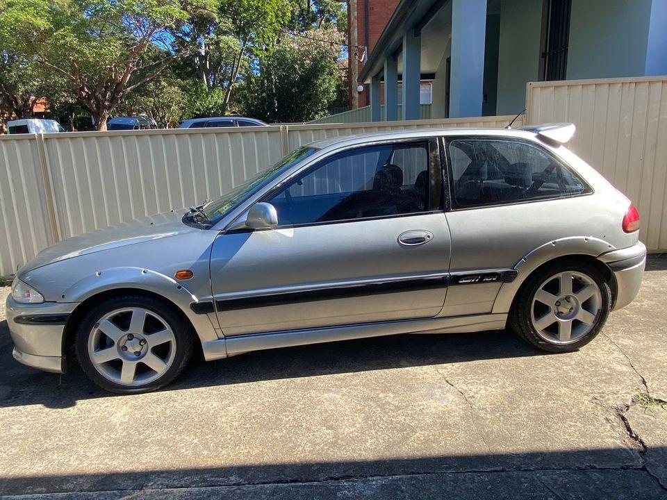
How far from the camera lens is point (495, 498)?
7.68ft

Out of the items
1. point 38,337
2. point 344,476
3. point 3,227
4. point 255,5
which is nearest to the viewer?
point 344,476

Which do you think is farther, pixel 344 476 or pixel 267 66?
pixel 267 66

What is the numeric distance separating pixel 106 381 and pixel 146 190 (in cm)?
344

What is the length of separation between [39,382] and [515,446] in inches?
131

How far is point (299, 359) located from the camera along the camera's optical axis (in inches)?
152

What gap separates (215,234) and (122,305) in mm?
753

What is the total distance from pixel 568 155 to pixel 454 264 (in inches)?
50.2

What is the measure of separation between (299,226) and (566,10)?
8.67 m

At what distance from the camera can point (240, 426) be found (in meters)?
3.00

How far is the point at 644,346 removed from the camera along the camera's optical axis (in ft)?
12.6

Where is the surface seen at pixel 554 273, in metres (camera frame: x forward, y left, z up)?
(3.63, -1.62, -0.18)

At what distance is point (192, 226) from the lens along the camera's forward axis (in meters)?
3.49

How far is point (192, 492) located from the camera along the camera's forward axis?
2.47 m

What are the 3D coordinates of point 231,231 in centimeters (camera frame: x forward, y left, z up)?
(329, 68, 12)

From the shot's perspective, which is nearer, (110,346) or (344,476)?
(344,476)

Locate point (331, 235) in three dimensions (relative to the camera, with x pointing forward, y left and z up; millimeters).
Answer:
(3346, 16, 101)

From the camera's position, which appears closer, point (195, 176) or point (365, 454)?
point (365, 454)

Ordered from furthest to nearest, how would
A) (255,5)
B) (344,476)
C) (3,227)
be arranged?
(255,5) → (3,227) → (344,476)

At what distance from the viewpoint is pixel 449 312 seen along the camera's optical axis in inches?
142

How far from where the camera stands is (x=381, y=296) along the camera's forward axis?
3438mm

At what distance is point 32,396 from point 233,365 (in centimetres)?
139

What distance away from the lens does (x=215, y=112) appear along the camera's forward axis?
30.0 metres
